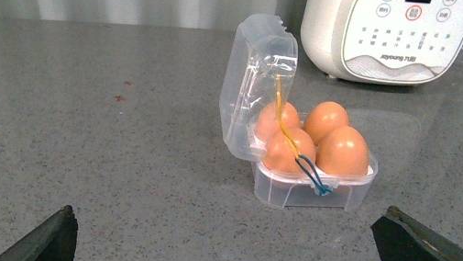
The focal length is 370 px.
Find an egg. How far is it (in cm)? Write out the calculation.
Position in the image: (343, 151)
Endpoints: (342, 126), (342, 174)
Apparent size = 174 − 126 = 48 px
Physical size ≈ 4.1 cm
Distance from the camera = focal length × physical size / apparent size = 370 × 4.1 / 48 = 31.6 cm
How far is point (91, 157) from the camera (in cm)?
35.5
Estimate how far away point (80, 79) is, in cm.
51.1
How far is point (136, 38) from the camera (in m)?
0.687
